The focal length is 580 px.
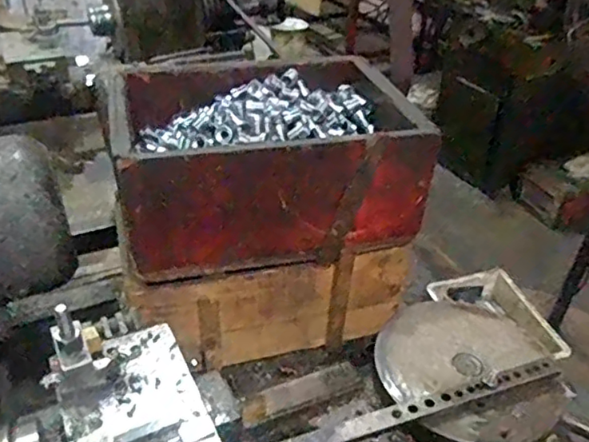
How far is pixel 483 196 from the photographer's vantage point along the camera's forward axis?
8.385 feet

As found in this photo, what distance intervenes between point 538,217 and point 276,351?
6.766 ft

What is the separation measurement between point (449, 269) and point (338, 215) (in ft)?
1.275

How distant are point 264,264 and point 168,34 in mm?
791

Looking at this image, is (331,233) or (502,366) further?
(331,233)

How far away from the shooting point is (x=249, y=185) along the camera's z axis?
0.623 meters

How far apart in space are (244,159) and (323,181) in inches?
3.71

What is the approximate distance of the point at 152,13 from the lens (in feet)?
4.162

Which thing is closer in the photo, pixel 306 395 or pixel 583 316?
pixel 306 395

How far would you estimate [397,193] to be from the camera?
678 millimetres

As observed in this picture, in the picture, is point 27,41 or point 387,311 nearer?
point 387,311

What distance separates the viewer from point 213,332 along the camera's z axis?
721 mm

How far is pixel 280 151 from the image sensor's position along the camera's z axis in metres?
0.606

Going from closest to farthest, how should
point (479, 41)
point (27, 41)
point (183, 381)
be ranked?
point (183, 381), point (27, 41), point (479, 41)

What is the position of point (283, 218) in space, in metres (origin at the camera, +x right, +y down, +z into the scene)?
(-0.013, -0.002, 0.660)

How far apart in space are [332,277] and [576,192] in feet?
6.726

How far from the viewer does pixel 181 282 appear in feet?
2.175

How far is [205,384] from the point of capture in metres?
0.574

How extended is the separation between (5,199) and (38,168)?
57mm

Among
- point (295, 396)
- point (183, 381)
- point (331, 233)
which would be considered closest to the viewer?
point (183, 381)

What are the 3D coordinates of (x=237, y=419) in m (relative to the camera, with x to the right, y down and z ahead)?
(-0.054, 0.188, 0.540)

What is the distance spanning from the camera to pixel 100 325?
0.579 m

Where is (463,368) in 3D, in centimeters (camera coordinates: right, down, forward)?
(17.3, 15.3, 59.9)
